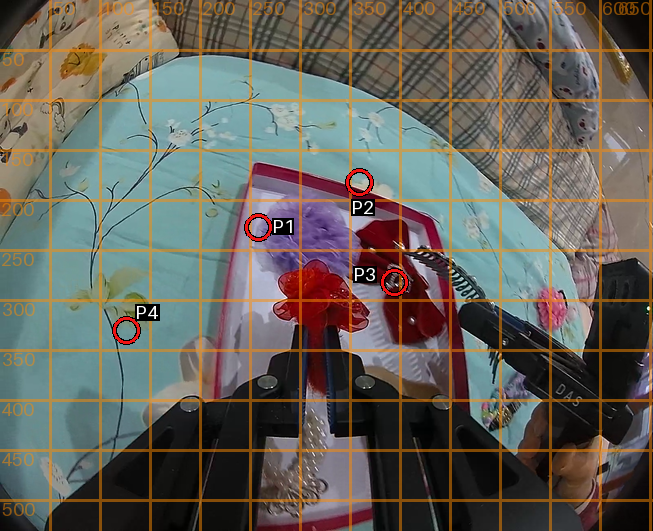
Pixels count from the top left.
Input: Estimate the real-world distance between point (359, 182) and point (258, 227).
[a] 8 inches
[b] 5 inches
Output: b
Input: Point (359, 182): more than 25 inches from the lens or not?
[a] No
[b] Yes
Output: a
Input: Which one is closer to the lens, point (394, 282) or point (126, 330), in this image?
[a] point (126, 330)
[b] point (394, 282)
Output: a
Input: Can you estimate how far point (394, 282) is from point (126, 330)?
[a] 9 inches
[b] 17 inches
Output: a
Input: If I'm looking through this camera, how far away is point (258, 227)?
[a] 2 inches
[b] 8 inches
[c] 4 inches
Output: b
